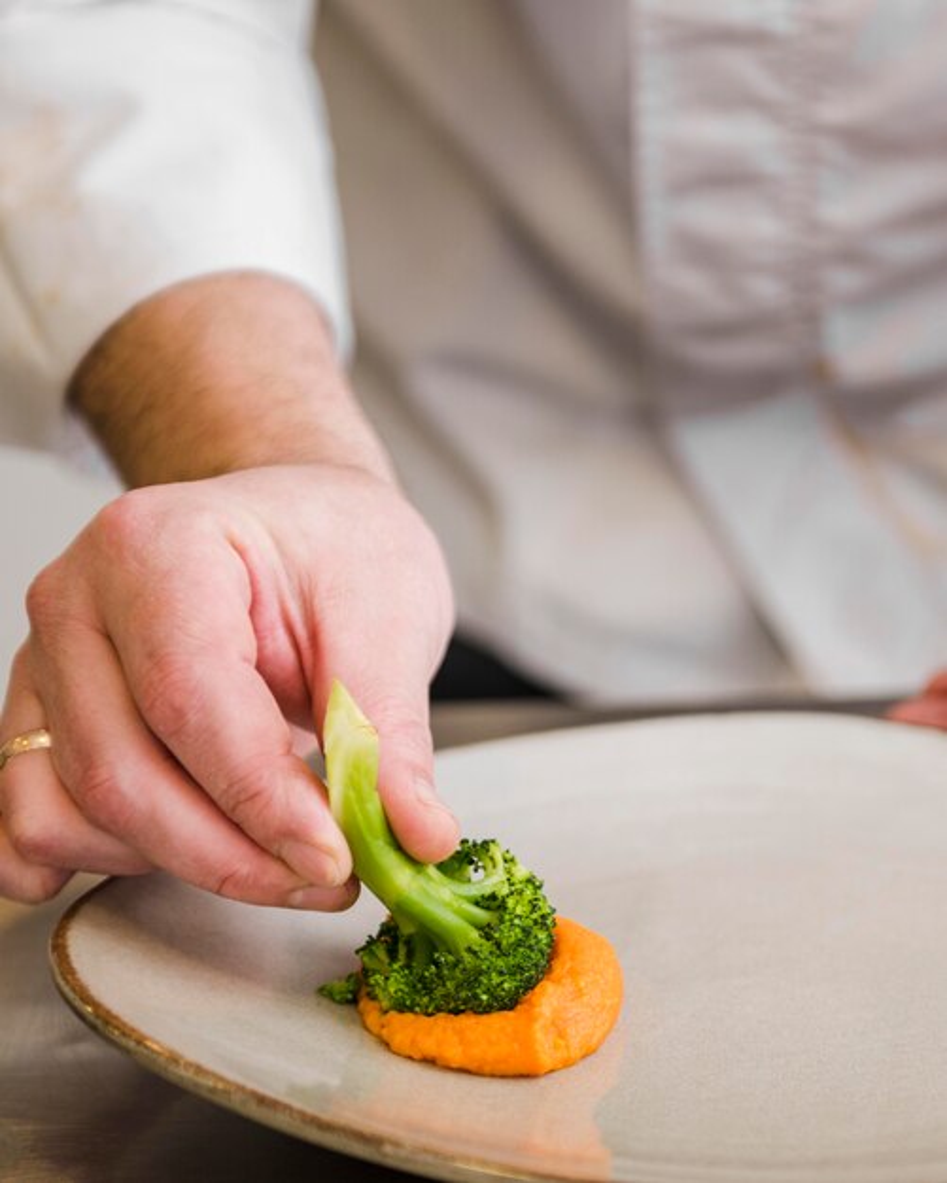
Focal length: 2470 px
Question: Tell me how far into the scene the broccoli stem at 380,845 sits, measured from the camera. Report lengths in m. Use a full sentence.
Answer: From where the picture was taken, the broccoli stem at 380,845 is about 0.518m away.

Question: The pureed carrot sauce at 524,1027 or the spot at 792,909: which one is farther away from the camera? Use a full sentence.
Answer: As for the pureed carrot sauce at 524,1027 and the spot at 792,909, the farther away is the spot at 792,909.

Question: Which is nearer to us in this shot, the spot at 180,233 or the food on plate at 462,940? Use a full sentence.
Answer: Between the food on plate at 462,940 and the spot at 180,233, the nearer to the camera turns out to be the food on plate at 462,940.

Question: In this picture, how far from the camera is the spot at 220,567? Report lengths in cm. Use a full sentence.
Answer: Along the camera's viewing axis, the spot at 220,567 is 54.8cm out.

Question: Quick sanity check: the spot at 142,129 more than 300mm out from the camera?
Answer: yes

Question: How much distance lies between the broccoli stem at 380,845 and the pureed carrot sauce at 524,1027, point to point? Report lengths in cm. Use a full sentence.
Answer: As the crow flies, the broccoli stem at 380,845 to the pureed carrot sauce at 524,1027 is 4.8cm.

